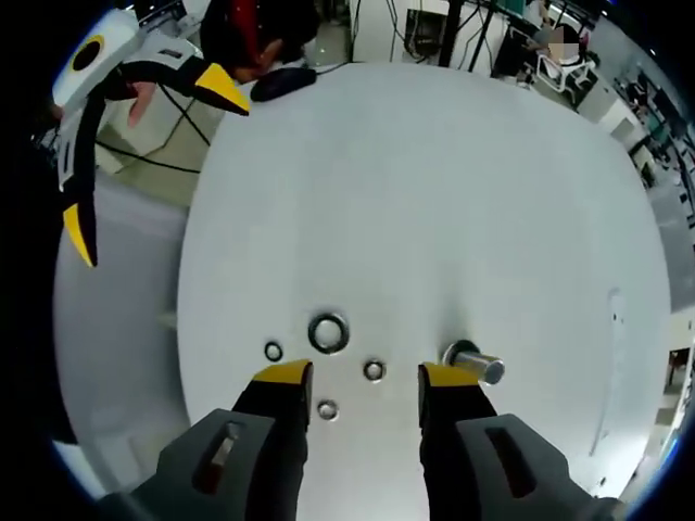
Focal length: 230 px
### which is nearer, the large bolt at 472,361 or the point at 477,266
the large bolt at 472,361

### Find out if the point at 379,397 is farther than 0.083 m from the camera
yes

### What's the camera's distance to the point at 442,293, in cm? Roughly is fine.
Estimated at 19 cm.

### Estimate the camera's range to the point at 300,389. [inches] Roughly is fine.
Roughly 3 in from the viewpoint.

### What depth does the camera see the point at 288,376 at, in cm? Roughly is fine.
9 cm, roughly.

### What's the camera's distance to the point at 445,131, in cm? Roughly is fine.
Maybe 24 cm.

